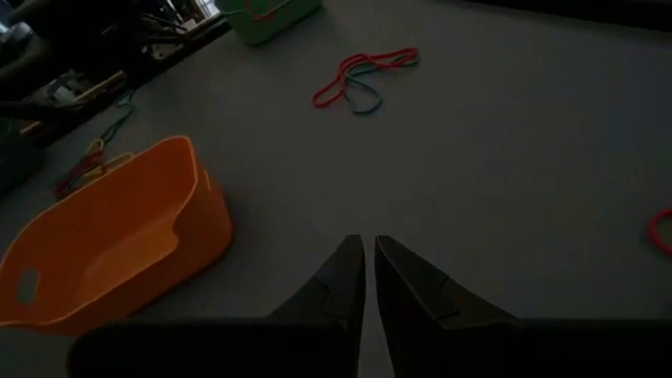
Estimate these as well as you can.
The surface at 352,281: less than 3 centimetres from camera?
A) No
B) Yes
A
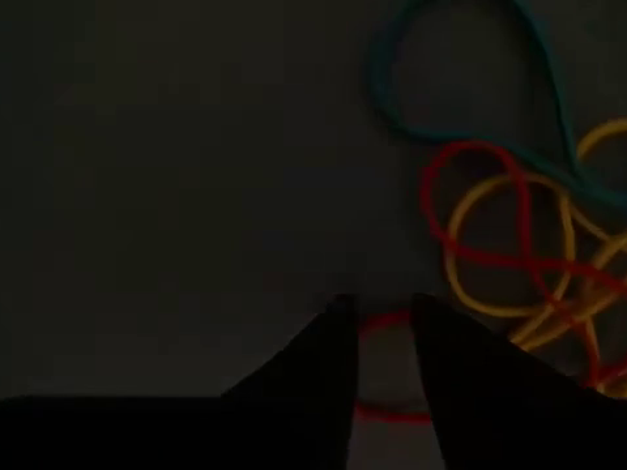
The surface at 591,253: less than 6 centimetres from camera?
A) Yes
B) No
B
